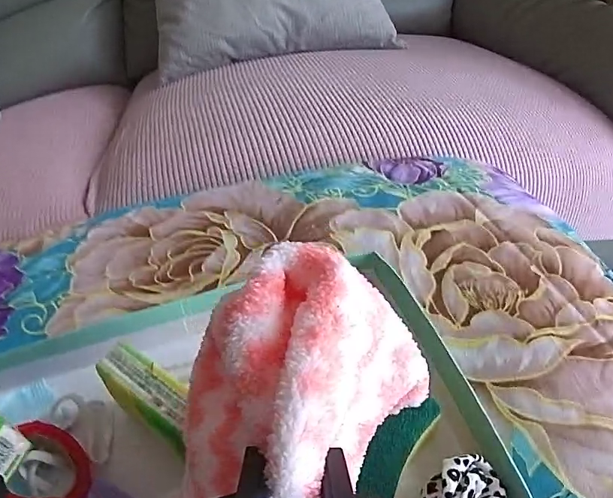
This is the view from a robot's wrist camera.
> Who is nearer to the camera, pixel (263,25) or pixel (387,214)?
I'd say pixel (387,214).
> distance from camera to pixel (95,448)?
Around 8.2 inches.
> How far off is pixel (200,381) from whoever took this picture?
I'd say 5.1 inches.
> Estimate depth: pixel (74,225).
Roughly 15.5 inches from the viewpoint.
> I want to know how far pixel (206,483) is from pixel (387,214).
Around 10.9 inches, point to point.
